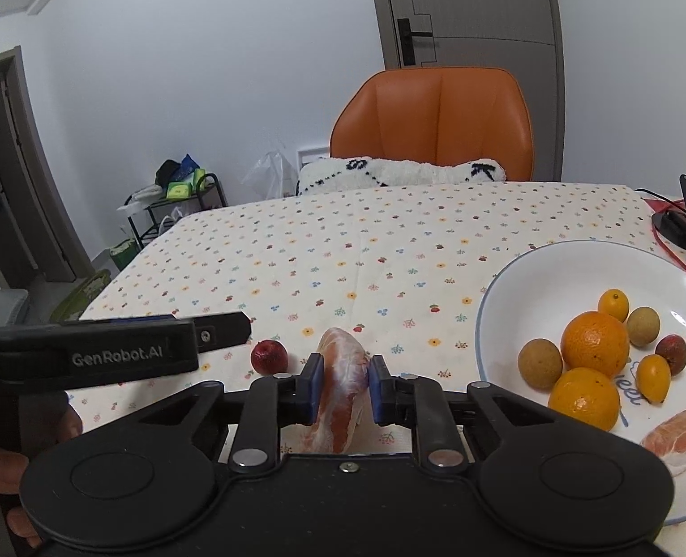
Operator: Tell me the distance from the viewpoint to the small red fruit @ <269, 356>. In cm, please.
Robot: 20.0 centimetres
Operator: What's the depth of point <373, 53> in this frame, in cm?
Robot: 128.8 centimetres
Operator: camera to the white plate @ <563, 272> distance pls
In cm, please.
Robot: 19.8 centimetres
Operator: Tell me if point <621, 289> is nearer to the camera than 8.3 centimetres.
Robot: No
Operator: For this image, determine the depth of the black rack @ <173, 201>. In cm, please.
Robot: 165.0 centimetres
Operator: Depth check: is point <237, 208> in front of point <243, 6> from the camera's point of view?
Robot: Yes
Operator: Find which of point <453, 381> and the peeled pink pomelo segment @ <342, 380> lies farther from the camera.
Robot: Point <453, 381>
